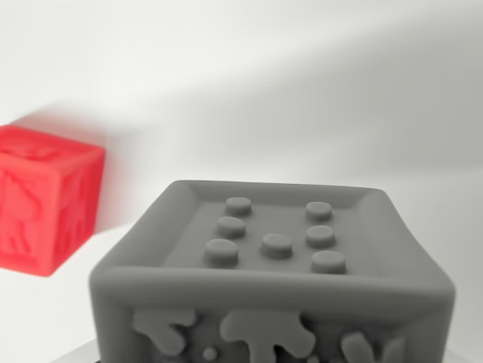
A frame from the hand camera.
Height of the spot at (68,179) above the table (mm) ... 43
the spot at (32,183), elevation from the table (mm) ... 51
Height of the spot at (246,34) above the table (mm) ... 0
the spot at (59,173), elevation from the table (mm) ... 50
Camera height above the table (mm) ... 235
